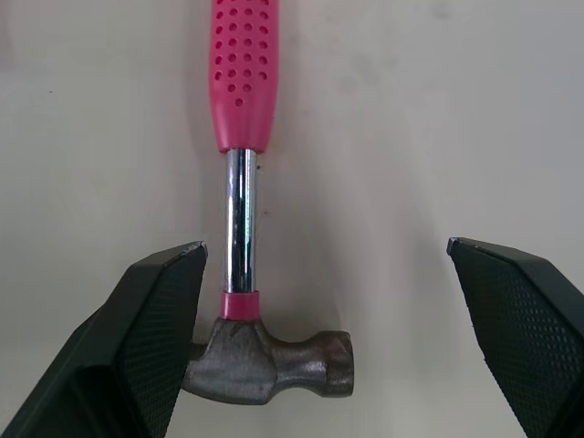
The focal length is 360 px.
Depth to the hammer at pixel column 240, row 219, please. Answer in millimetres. 106
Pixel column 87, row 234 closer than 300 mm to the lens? Yes
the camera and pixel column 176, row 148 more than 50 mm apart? Yes
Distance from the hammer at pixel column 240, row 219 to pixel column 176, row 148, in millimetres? 33
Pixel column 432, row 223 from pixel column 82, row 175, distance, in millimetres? 113
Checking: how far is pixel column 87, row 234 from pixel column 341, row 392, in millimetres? 90
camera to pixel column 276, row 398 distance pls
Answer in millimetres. 111
